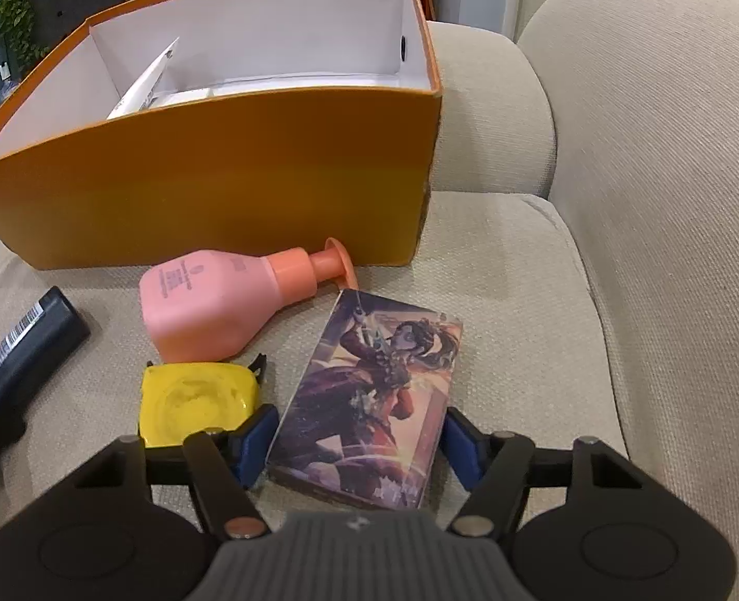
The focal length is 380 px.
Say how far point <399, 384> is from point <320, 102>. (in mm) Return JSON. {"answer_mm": 106}
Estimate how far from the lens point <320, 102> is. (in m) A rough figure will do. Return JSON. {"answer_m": 0.12}
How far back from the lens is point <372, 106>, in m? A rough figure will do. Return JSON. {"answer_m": 0.13}
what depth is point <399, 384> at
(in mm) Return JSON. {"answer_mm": 144}
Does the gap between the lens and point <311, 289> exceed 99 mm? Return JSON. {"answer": true}
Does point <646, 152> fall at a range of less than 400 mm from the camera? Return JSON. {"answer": true}
